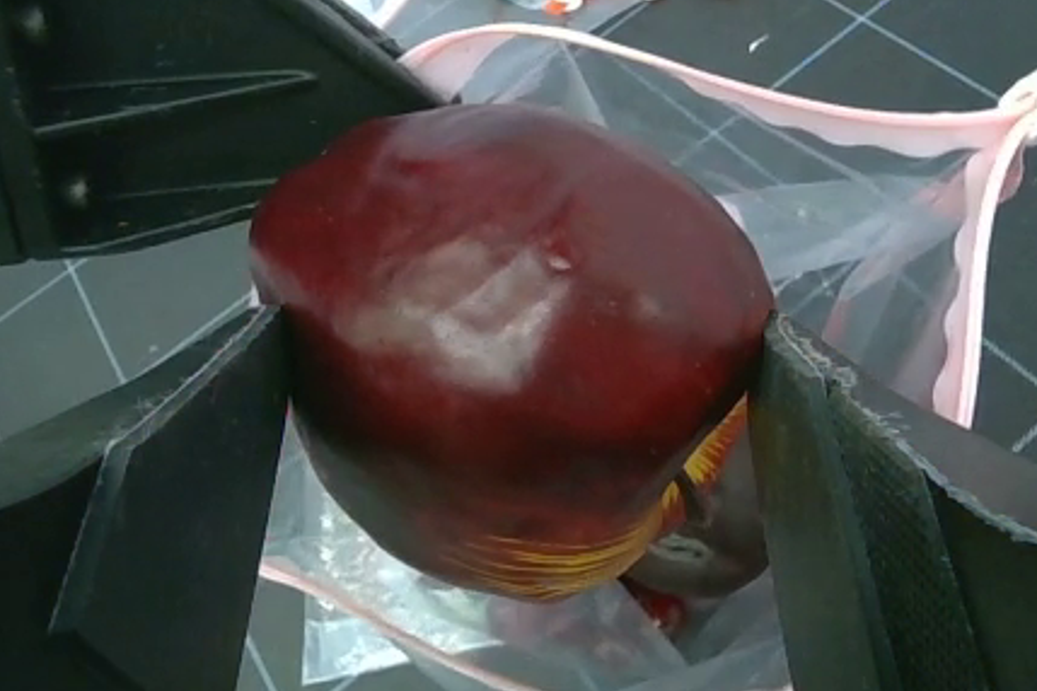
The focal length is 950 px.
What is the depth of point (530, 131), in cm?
14.3
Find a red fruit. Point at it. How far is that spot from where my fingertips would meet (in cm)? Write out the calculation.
Where the fingertips would meet: at (517, 345), depth: about 14.9 cm
Red fruit: at (528, 310), depth: about 12.2 cm
Forward = object depth - fingertip depth = 12.2 - 14.9 = -2.7 cm
Right of the fingertips: about 0.2 cm
Down from the fingertips: about -0.8 cm
Total distance = sqrt(forward^2 + right^2 + down^2) = sqrt((-2.7)^2 + 0.2^2 + (-0.8)^2) = 2.8 cm
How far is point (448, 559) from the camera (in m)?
0.136
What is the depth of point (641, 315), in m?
0.124
